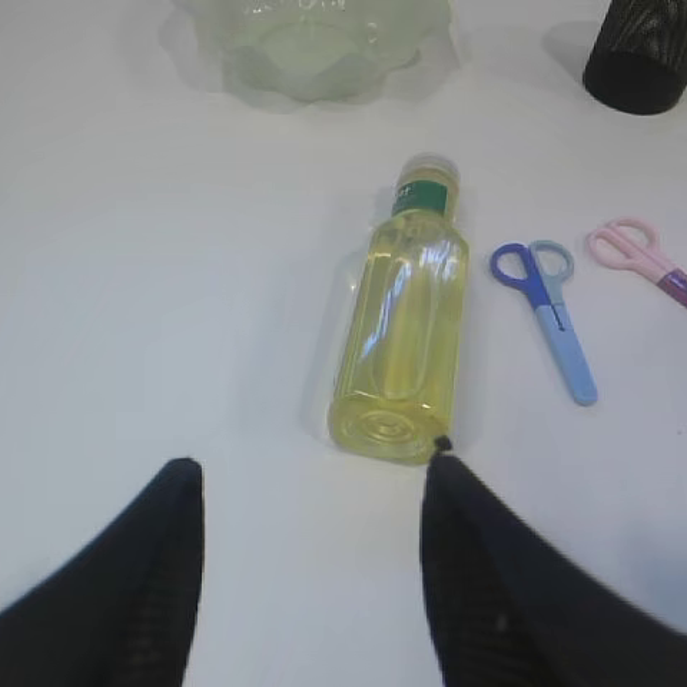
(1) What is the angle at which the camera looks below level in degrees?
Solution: 54
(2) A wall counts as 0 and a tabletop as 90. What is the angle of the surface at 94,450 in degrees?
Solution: 90
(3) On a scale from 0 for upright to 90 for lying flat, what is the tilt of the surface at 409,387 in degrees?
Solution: 77
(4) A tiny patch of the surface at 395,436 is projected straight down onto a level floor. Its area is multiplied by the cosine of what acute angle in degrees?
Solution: 86
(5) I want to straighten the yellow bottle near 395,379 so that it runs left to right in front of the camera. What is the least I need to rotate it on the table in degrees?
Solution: 80
